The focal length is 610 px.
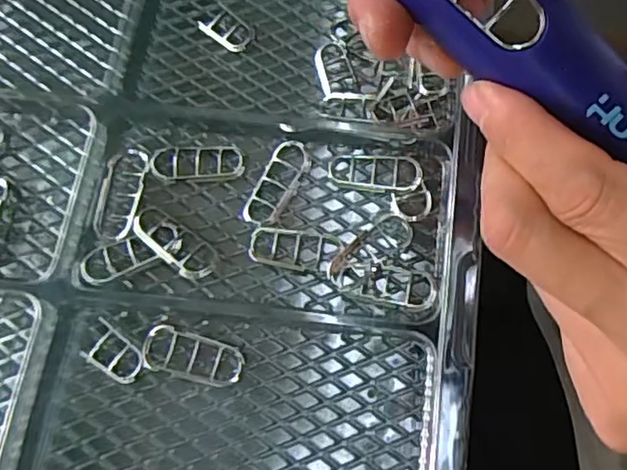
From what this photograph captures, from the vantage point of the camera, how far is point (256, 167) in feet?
1.189

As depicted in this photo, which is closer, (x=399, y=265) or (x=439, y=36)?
(x=439, y=36)

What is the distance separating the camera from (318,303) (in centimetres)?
34.1

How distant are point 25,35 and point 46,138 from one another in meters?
0.074

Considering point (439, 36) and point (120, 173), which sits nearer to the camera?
point (439, 36)

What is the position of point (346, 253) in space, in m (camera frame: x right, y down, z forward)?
(0.020, 0.009, 0.345)

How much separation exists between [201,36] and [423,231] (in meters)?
0.185

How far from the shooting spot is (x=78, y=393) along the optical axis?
351 millimetres

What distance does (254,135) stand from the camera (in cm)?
36.4

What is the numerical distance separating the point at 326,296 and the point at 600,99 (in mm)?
206

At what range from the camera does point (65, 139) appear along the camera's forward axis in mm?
382

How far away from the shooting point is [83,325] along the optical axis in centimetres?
35.7

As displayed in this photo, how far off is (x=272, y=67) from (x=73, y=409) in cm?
21.4

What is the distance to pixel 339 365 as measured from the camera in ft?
1.100

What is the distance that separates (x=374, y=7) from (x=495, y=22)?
0.035m

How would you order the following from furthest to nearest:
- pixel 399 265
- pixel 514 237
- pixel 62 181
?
pixel 62 181 → pixel 399 265 → pixel 514 237

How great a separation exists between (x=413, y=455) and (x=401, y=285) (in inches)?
3.30

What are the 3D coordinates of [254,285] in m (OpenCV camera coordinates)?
(-0.030, 0.026, 0.349)

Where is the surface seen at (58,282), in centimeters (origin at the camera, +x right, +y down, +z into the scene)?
(-13.1, 2.2, 35.0)

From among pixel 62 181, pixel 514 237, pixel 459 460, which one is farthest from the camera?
pixel 62 181

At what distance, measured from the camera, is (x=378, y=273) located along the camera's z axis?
34.0cm

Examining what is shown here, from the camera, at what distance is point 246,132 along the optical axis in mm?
366
